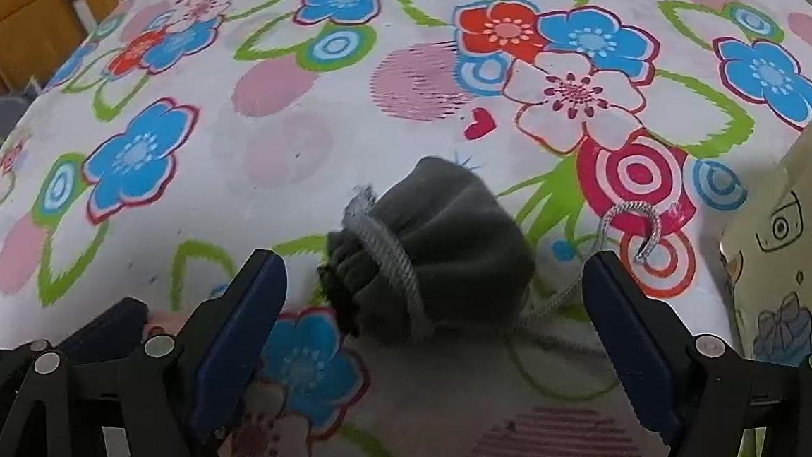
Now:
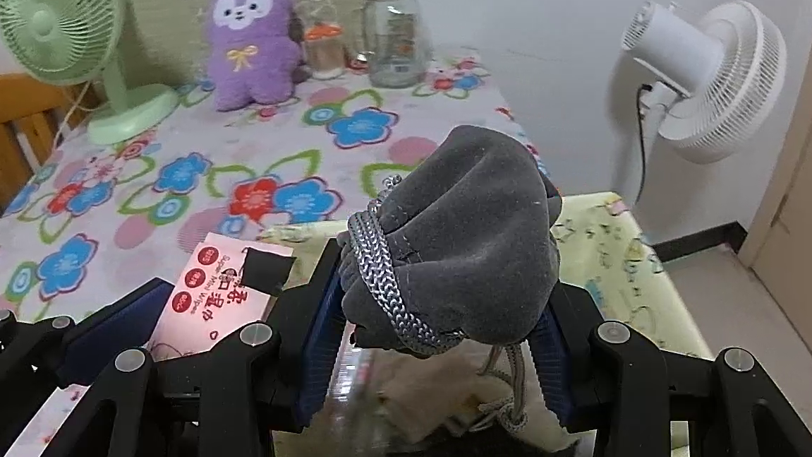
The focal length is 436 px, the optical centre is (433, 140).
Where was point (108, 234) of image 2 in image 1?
[219, 94]
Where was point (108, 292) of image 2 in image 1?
[227, 199]
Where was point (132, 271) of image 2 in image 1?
[276, 156]
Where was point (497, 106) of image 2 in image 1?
out of view
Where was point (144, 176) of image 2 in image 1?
[273, 6]
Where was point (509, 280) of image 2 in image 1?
moved
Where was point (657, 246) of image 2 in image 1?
hidden
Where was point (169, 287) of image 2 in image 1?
moved
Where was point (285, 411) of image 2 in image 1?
on the gripper
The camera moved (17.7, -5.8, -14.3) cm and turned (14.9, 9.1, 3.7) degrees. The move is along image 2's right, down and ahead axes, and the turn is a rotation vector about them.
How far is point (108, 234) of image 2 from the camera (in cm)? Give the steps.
In image 1: (219, 94)
Lens distortion: too large to triangulate
Estimated depth ≈ 35.7 cm
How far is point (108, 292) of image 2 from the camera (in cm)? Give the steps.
In image 1: (227, 199)
Lens distortion: too large to triangulate
Estimated depth ≈ 29.3 cm
